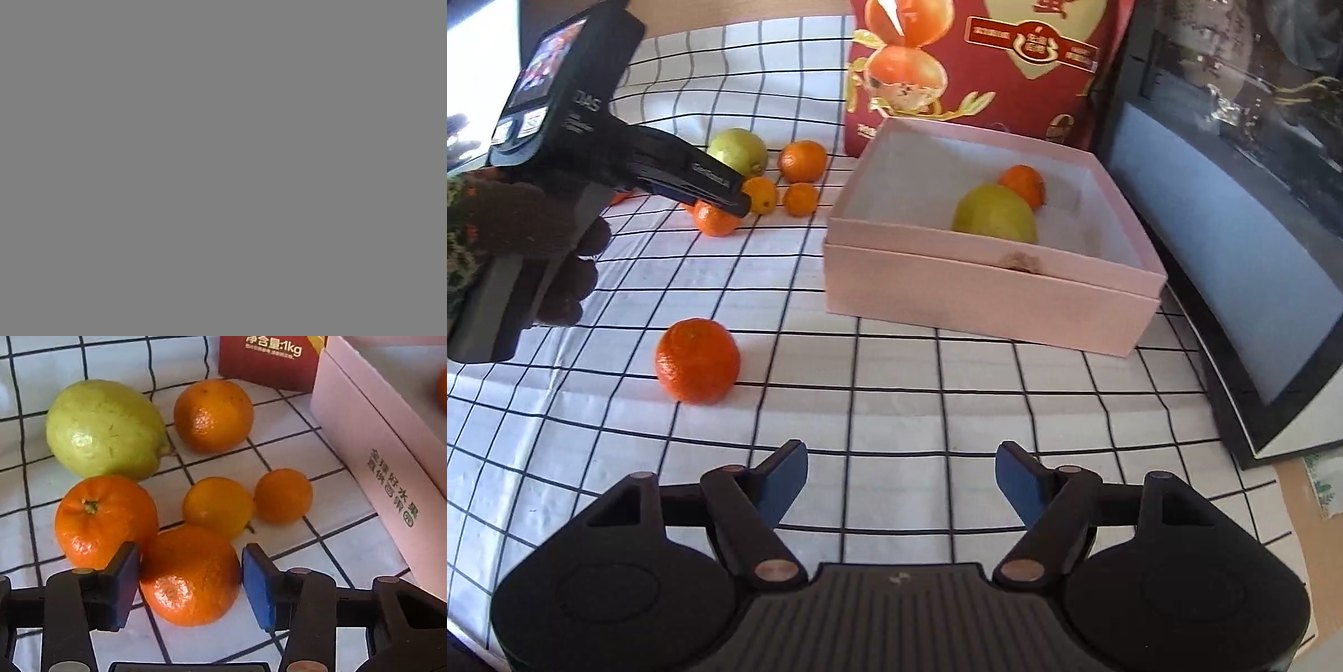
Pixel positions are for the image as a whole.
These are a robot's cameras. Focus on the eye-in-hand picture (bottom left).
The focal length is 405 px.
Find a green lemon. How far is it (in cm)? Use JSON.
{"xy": [105, 429], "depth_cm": 20.1}
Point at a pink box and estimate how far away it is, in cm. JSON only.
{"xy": [391, 467], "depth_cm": 19.3}
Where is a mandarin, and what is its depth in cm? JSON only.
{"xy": [189, 575], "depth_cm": 15.2}
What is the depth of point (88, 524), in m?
0.170
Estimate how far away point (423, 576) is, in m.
0.173
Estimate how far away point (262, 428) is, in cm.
27.0
